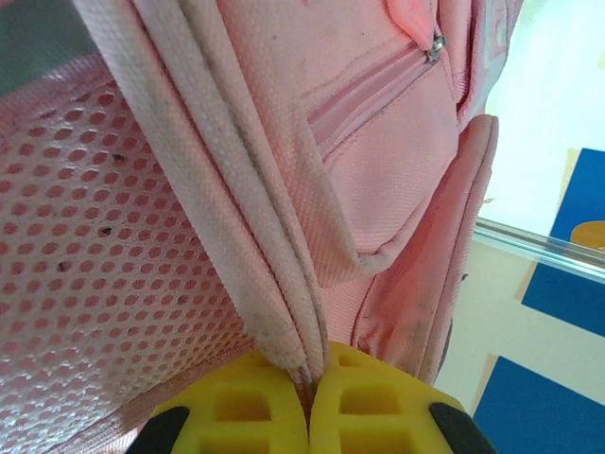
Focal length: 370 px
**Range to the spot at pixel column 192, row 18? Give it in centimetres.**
About 5.6 centimetres.

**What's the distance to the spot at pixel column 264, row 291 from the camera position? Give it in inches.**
About 2.7 inches.

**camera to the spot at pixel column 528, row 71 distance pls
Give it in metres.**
About 0.471 metres.

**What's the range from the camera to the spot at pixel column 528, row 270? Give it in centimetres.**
About 74.8 centimetres.

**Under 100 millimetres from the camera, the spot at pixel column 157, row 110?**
Yes.

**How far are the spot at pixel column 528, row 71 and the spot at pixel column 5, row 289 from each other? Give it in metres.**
About 0.570 metres.

